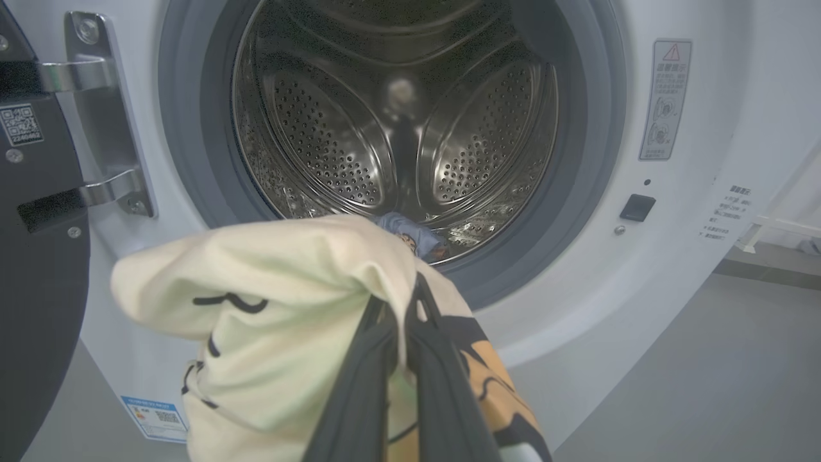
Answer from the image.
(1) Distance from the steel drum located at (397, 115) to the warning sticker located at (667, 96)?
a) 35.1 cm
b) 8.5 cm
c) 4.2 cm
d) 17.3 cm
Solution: a
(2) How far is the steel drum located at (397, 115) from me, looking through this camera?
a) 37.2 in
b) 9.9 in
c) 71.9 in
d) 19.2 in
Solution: d
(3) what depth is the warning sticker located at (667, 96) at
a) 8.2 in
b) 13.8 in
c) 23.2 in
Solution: a
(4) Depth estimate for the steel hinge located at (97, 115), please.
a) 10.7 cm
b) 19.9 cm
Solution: b
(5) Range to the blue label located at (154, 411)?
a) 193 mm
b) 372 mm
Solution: b
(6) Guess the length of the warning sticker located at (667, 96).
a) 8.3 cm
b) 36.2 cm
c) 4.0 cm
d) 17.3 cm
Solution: a
